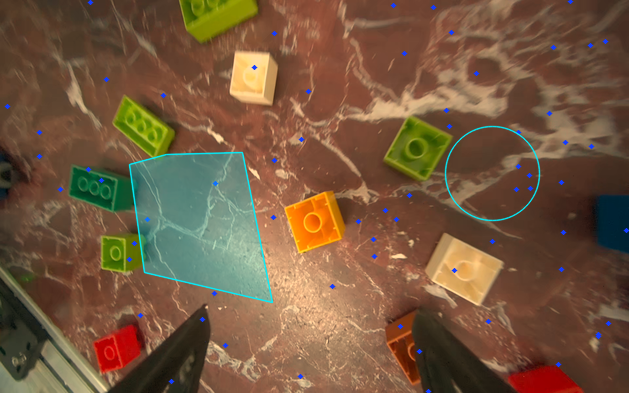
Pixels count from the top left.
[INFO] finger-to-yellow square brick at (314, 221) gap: 7 cm
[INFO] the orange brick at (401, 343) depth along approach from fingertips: 4 cm
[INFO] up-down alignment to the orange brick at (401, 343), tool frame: 8 cm down
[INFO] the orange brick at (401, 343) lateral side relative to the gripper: right
